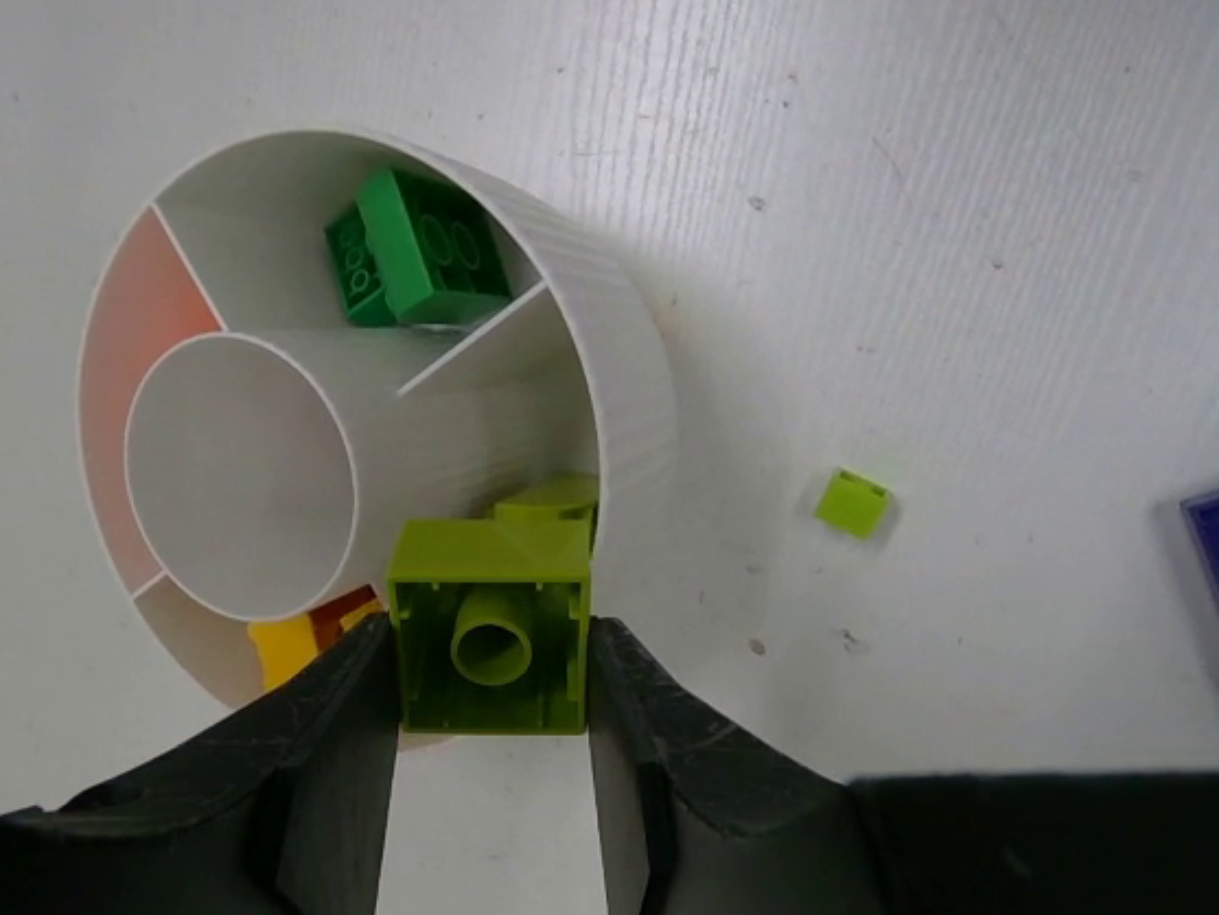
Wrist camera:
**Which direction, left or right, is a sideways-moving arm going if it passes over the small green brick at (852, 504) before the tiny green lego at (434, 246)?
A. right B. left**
B.

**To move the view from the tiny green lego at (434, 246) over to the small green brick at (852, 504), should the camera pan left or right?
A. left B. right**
B.

